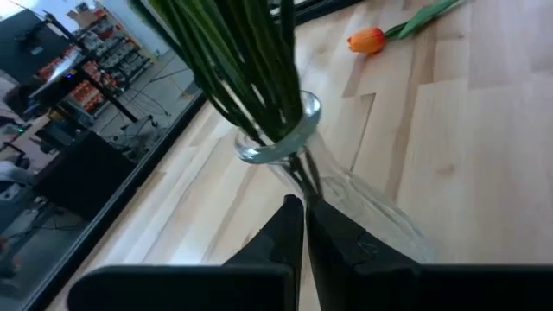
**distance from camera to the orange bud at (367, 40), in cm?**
around 35.5 cm

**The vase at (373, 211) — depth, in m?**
around 0.216 m

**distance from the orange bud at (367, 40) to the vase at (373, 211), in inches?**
around 9.4 in

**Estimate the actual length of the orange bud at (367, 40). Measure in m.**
around 0.046 m

